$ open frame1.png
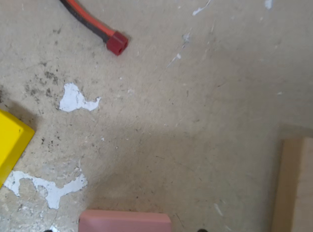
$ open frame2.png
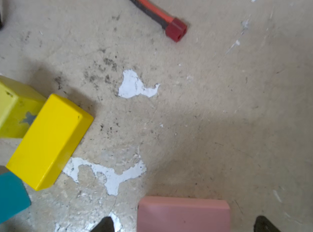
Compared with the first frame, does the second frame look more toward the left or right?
left
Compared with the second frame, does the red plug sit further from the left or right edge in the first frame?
right
